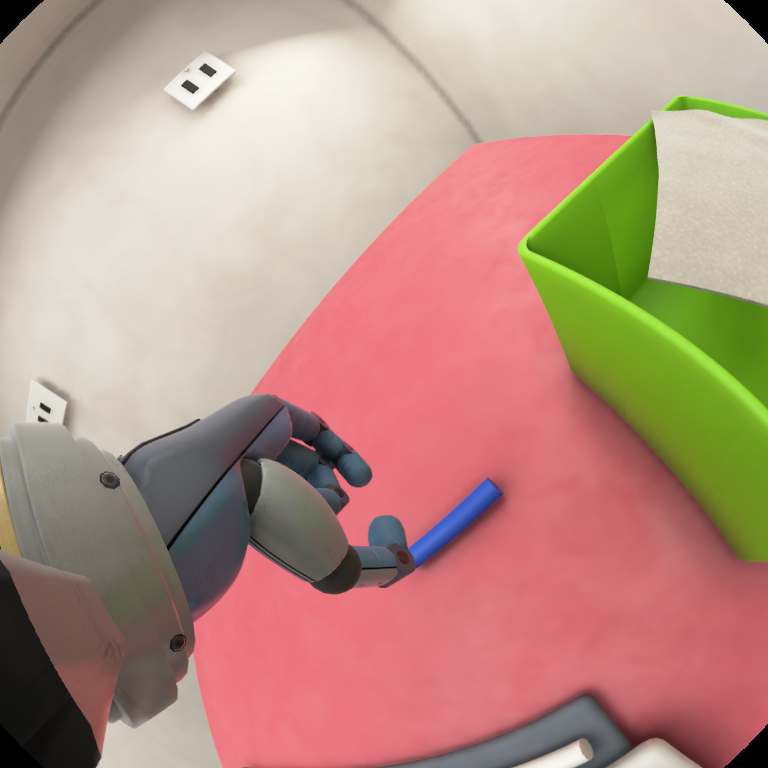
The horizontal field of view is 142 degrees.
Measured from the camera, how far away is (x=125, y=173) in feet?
2.212

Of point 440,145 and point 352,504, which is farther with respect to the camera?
point 440,145

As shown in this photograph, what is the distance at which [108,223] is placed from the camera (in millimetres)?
737

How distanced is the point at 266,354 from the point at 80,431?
1130 millimetres

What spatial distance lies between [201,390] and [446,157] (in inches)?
62.15

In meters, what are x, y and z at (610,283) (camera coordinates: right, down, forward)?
(0.142, -0.063, 0.150)

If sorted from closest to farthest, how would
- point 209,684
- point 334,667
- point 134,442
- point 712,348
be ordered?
point 712,348 < point 334,667 < point 209,684 < point 134,442

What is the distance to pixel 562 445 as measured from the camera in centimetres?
17.0

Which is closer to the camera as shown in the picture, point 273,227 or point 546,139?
point 546,139

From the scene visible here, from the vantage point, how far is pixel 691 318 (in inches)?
5.05

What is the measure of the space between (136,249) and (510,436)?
135.5 centimetres

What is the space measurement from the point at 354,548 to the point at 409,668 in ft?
0.520

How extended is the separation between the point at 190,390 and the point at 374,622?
1.376m

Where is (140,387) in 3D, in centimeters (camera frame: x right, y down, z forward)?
(-111.3, 1.6, 110.8)

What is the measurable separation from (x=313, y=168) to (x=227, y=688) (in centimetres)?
148.0

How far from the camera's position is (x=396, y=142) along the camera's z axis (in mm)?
1050

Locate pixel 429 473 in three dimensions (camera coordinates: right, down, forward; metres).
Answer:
(0.035, 0.069, 0.229)

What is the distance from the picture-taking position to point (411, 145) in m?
1.078

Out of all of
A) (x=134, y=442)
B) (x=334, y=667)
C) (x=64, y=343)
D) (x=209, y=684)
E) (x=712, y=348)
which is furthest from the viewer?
(x=134, y=442)

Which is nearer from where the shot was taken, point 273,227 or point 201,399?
point 273,227

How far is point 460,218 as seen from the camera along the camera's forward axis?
1.228ft

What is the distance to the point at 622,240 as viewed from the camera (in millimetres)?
133

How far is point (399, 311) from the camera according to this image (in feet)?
1.182
